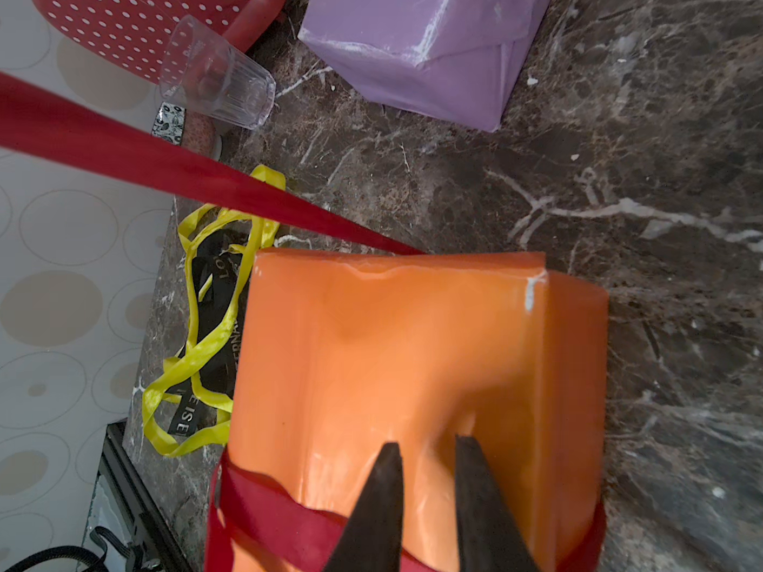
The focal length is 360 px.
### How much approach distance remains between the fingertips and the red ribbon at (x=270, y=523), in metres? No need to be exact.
0.02m

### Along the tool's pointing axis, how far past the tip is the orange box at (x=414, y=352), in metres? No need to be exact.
0.03m

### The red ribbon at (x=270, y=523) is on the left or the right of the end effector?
left

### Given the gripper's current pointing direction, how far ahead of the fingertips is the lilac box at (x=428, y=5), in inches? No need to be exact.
6in

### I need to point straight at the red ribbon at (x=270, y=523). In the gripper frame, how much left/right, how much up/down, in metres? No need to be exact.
left: 0.06m and down: 0.07m

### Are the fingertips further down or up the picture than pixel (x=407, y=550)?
up

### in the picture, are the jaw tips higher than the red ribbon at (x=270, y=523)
yes

